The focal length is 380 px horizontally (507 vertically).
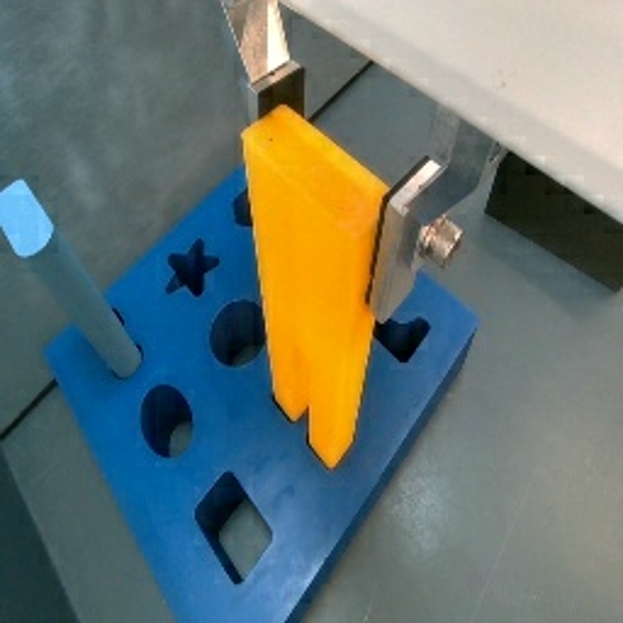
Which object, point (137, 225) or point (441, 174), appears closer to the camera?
point (441, 174)

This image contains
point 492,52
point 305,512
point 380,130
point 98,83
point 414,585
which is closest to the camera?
point 492,52

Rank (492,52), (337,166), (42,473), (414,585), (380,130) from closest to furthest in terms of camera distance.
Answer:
(492,52) → (337,166) → (414,585) → (42,473) → (380,130)

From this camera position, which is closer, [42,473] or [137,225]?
[42,473]

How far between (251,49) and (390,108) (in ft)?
1.196

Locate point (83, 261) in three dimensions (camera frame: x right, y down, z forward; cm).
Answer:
(-19.6, -3.5, 33.7)

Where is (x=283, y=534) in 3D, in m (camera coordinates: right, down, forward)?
(-0.012, 0.094, 0.216)

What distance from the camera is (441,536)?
0.252 m

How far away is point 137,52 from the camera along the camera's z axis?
353 millimetres

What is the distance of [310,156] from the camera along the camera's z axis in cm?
12.6

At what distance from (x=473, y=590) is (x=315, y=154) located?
0.746ft

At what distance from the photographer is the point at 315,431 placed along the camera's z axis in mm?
216

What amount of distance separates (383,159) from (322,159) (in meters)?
0.311

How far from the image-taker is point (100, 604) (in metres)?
0.254

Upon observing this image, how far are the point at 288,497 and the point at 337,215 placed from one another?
151 millimetres

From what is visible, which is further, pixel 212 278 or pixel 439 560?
pixel 212 278

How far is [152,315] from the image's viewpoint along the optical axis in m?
0.291

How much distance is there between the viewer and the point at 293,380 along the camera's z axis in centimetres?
20.9

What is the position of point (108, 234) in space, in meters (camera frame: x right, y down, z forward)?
(-0.179, -0.054, 0.345)

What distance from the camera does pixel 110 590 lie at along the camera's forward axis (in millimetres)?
257

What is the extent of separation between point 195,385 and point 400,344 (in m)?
0.149

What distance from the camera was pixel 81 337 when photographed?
0.944ft

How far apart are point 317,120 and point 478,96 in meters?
0.413
